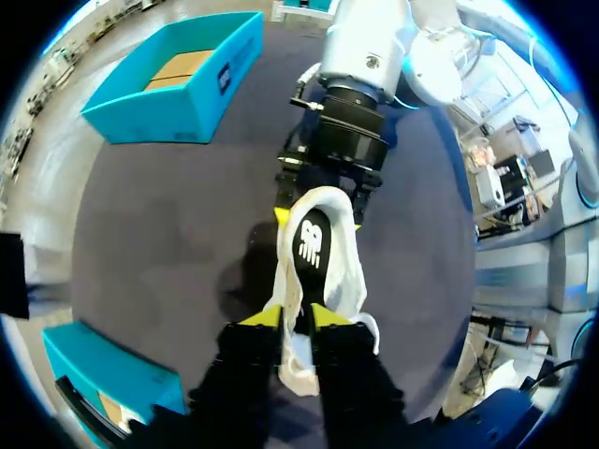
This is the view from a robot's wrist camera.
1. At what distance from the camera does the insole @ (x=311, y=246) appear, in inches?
About 10.3 inches.
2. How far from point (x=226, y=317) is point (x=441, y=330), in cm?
About 43.1 centimeters.
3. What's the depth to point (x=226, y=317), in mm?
About 262 millimeters.
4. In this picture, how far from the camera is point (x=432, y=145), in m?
About 0.391 meters.
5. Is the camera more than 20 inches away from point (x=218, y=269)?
No.
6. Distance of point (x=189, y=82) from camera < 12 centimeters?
No.
